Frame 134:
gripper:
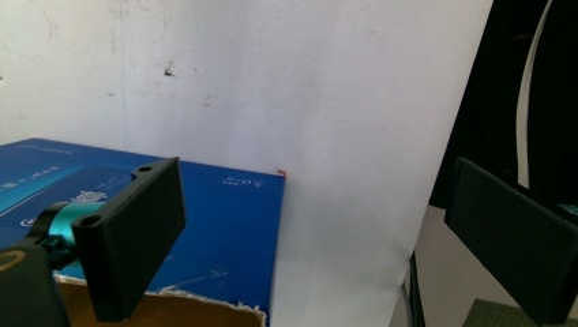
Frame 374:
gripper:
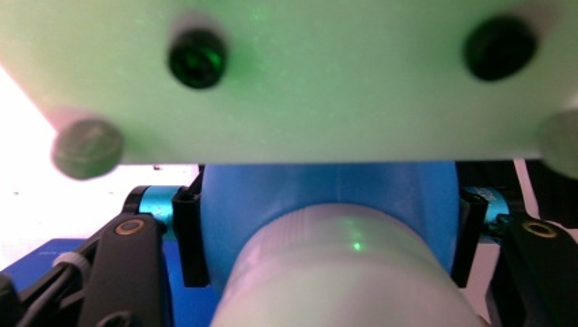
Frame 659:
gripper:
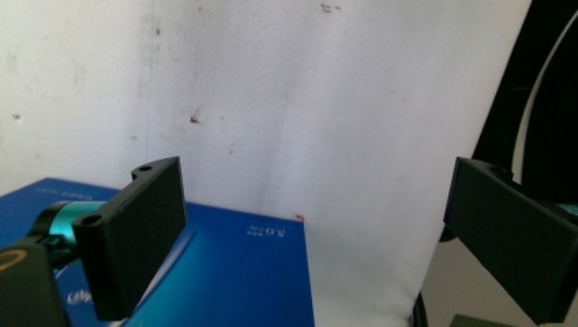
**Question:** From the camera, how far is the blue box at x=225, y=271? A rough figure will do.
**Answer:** approx. 8 inches

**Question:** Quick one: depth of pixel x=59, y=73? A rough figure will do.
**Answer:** approx. 10 inches

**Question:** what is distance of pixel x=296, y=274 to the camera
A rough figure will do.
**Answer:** approx. 8 inches

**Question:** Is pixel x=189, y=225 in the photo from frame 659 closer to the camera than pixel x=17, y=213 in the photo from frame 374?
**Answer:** yes

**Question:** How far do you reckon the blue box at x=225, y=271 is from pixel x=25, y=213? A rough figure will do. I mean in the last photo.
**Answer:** approx. 6 inches

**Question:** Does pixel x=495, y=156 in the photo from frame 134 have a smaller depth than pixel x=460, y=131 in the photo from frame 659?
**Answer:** no

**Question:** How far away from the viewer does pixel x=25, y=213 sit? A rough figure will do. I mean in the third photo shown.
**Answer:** approx. 8 inches

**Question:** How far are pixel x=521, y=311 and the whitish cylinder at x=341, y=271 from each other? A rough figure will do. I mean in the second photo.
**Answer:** approx. 2 inches

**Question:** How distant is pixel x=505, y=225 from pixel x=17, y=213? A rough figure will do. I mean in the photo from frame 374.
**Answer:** approx. 16 inches

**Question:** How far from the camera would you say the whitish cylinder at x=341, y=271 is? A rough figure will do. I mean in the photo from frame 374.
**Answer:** approx. 2 inches

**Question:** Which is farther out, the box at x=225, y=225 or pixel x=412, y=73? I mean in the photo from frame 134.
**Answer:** pixel x=412, y=73

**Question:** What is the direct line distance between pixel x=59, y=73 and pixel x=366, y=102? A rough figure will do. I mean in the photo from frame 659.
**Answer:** approx. 10 inches

